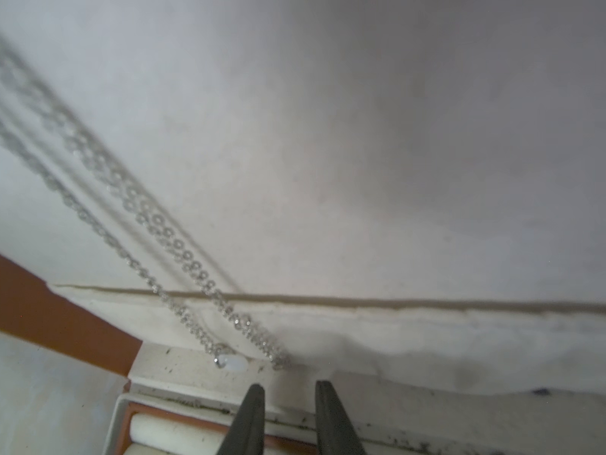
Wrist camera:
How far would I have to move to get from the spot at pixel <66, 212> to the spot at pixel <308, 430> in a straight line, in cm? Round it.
10
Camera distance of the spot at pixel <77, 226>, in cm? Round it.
7
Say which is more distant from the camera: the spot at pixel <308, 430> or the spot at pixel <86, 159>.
spot at pixel <308, 430>
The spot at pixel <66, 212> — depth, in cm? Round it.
6
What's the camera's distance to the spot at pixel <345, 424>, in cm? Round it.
7
